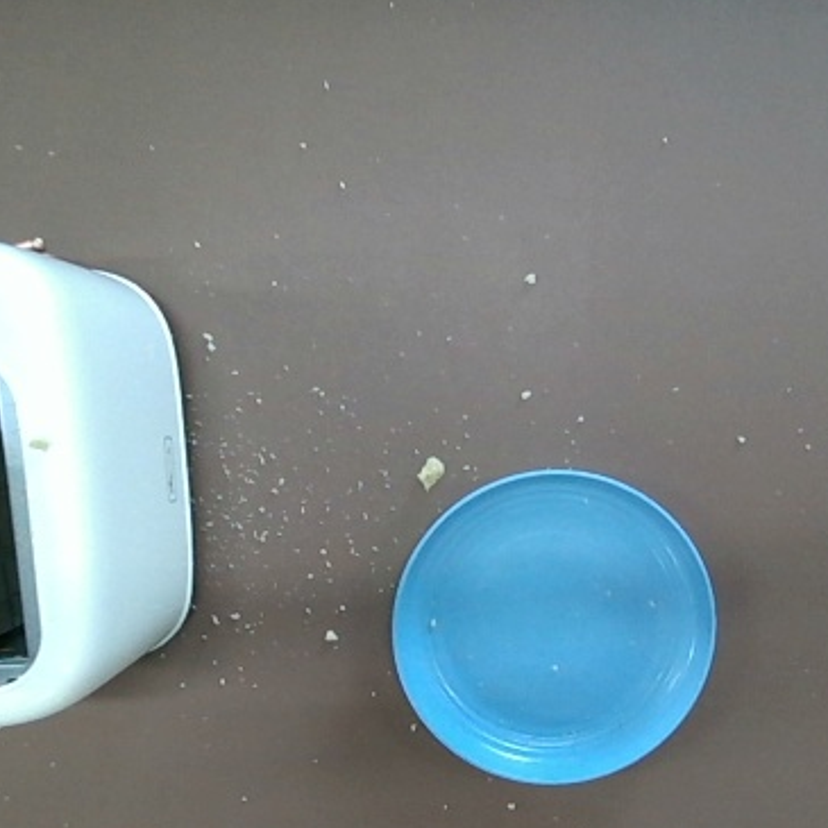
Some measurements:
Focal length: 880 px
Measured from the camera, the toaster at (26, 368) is 37.4 cm away.
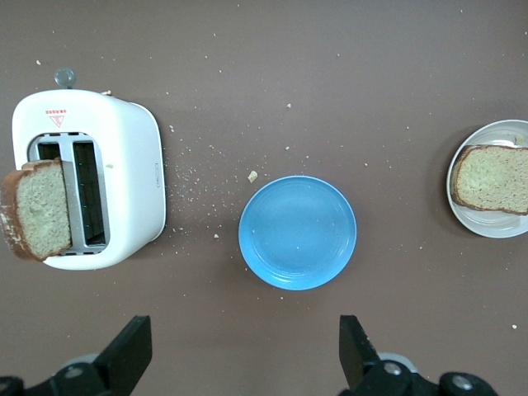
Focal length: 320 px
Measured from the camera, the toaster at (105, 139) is 37.3 cm away.
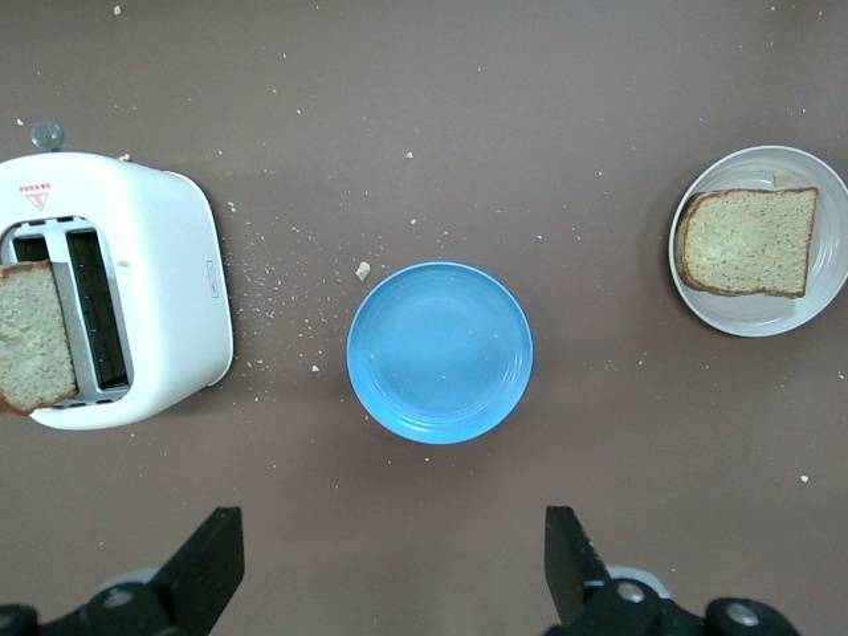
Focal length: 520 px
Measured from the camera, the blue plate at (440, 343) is 56.3 cm away.
